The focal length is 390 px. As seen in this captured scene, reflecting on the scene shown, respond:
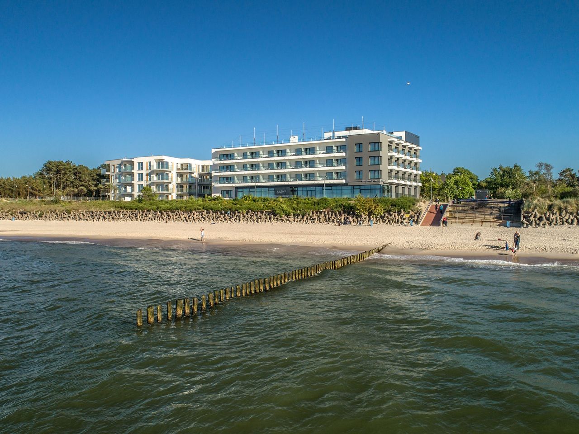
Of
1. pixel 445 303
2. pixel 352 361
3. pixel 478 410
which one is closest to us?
pixel 478 410

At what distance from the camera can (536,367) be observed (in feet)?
45.4

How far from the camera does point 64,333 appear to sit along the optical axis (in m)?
17.2

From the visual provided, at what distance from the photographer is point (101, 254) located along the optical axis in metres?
39.5

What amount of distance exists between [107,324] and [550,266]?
1203 inches

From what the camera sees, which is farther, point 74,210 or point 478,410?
point 74,210

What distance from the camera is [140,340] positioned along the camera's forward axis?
1664 centimetres

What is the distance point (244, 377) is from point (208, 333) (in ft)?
15.1

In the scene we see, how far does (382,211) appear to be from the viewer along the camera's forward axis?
55.1 meters

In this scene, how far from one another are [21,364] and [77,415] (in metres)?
4.91

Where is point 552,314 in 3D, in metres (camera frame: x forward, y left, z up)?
(18.94, -12.88, -4.78)

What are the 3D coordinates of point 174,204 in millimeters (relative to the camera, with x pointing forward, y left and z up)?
(71938, 21455, 2318)

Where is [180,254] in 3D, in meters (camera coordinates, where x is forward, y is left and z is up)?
(38.72, 10.91, -3.79)

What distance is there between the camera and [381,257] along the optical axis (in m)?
35.1

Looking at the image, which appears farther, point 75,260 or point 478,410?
point 75,260

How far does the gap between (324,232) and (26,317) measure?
114 feet

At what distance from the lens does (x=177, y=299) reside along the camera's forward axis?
19.8 m

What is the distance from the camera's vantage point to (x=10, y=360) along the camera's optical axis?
14812 mm

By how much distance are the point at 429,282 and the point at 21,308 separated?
24141 mm

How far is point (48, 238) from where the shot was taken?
54188mm

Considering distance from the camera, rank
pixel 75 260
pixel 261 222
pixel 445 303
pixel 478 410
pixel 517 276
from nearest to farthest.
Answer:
pixel 478 410, pixel 445 303, pixel 517 276, pixel 75 260, pixel 261 222

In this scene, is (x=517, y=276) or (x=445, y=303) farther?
(x=517, y=276)

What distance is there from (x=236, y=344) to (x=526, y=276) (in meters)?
21.2
